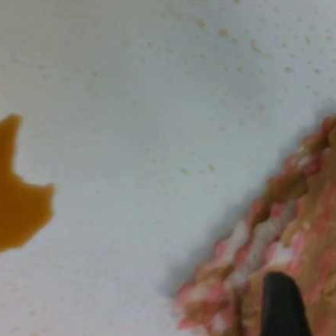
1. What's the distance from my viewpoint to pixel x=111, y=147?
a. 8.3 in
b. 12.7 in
a
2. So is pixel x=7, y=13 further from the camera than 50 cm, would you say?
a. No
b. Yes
a
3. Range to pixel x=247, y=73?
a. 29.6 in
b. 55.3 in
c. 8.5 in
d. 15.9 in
c
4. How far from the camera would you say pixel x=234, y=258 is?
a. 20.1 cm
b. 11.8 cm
a
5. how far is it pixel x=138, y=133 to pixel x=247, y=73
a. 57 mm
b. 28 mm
a
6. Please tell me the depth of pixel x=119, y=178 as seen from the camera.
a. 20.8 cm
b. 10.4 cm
a
